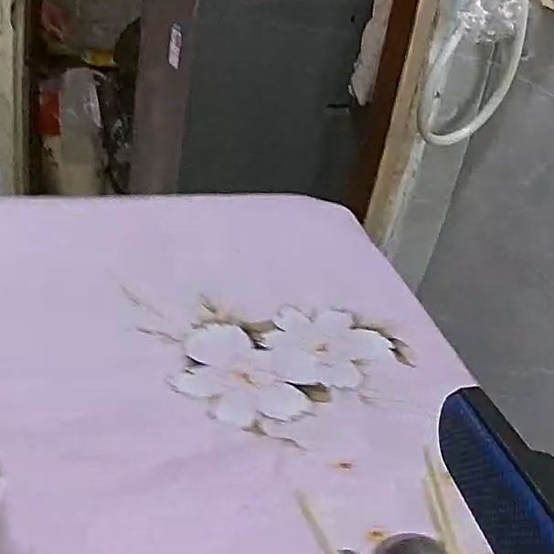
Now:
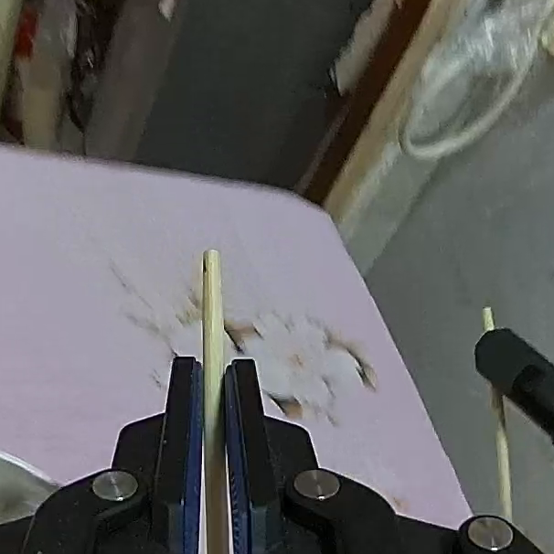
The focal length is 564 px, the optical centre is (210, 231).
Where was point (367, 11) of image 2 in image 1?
[369, 20]
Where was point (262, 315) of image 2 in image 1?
[283, 311]
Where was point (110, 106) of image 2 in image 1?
[145, 167]
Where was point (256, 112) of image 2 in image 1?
[285, 143]
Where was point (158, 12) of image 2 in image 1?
[169, 65]
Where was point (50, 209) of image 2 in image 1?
[58, 244]
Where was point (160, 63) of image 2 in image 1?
[180, 113]
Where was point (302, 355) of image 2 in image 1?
[327, 342]
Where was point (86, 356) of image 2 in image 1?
[96, 370]
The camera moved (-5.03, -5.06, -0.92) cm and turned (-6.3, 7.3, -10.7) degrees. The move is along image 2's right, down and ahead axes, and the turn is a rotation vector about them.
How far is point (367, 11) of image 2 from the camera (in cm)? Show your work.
In image 1: (369, 20)
Lens distortion: too large to triangulate
Depth ~ 124.4 cm
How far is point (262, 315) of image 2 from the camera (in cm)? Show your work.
In image 1: (283, 311)
Lens distortion: small
Without the rotation = (283, 311) rotated by (6.3, -7.3, 10.7) degrees = (201, 254)
Shift in x = 201 - 262 = -61 px
Pixels from centre = 201 - 210 = -9 px
Depth = (focal length * move right - pixels from centre * move ahead) / shift = (564 * (-5.03) - (-9) * (-0.92)) / (-61) = (-2836.92 - 8.28) / (-61) = -2845.2 / (-61) = 46.6 cm
